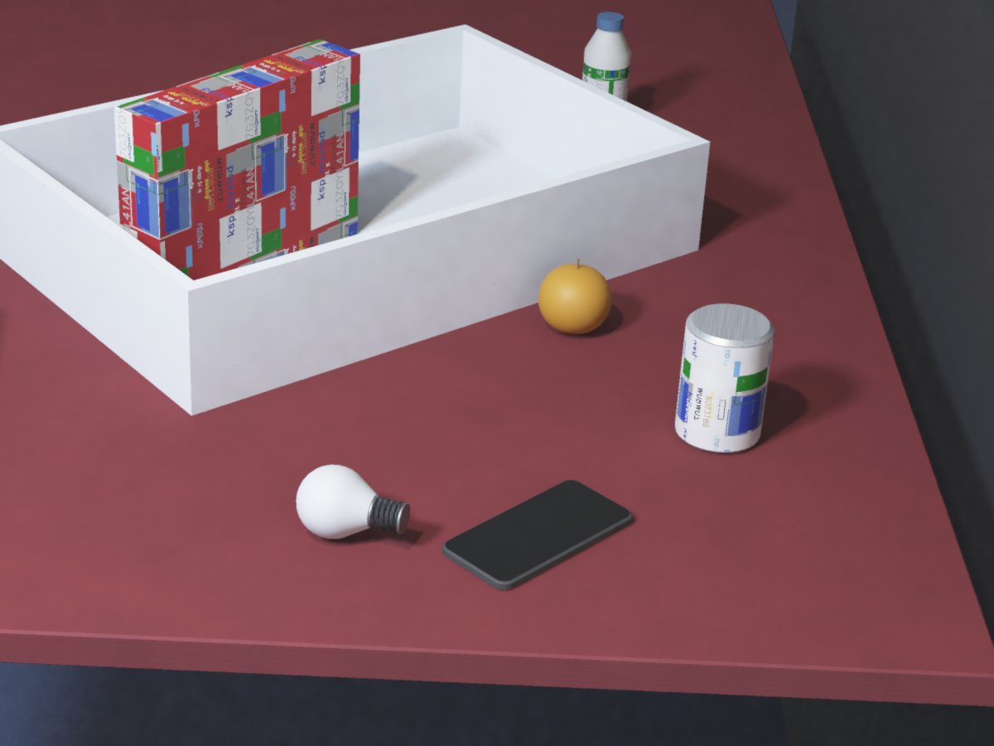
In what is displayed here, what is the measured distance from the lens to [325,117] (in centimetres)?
191.2

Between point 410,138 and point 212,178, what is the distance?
0.457 m

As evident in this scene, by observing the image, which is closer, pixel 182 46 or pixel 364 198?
pixel 364 198

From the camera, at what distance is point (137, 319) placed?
172.4 cm

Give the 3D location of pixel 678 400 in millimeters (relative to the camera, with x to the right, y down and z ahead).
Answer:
(156, 24, 1688)

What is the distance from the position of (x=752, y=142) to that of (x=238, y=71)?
69.1 cm

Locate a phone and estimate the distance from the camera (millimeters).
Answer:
(536, 534), 1545 millimeters

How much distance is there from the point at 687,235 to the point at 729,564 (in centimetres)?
55.4

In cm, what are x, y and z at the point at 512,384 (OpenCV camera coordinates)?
(1.4, 1.0, 176.7)

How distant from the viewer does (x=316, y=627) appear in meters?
1.441

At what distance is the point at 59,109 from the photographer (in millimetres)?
2271

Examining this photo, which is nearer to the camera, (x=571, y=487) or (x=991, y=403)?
(x=571, y=487)

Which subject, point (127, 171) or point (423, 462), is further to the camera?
point (127, 171)

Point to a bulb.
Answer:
(346,505)

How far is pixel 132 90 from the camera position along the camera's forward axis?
2.333m

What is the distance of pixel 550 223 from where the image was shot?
6.147ft

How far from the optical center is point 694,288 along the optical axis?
6.402 feet

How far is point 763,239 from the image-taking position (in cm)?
206.0

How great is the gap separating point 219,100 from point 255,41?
728 mm
